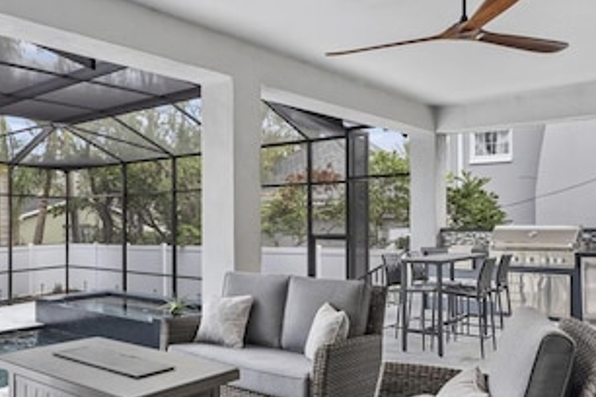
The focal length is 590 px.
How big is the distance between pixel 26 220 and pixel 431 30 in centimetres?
774

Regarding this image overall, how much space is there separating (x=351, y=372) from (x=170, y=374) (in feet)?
4.39

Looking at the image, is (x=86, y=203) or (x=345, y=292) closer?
(x=345, y=292)

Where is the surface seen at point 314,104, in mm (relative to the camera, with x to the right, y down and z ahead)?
(134, -990, 6367)

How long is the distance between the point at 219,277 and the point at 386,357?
1933 millimetres

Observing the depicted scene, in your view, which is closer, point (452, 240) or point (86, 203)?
point (452, 240)

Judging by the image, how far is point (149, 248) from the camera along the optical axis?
31.7 feet

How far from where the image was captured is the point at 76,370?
2651 millimetres

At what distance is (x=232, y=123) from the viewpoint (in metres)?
5.15

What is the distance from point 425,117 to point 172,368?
248 inches

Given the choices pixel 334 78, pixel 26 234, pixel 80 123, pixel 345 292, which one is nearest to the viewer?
pixel 345 292

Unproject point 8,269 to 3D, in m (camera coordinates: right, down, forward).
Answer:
(-5.08, 1.25, 9.58)

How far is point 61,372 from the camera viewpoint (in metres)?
2.60

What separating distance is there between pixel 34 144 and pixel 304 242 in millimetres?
4725

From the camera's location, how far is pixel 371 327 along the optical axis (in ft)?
13.1

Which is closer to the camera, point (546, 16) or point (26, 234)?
point (546, 16)

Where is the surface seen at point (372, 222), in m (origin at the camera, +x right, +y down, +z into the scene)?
(0.98, 0.35, 8.38)

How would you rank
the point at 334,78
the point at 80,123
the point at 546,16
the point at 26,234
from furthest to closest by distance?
the point at 26,234, the point at 80,123, the point at 334,78, the point at 546,16

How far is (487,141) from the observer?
13415 millimetres

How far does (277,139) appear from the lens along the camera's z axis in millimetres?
8178

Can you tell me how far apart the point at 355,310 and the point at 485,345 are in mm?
3203

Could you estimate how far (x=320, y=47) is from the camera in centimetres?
560

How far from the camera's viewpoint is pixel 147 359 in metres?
2.95
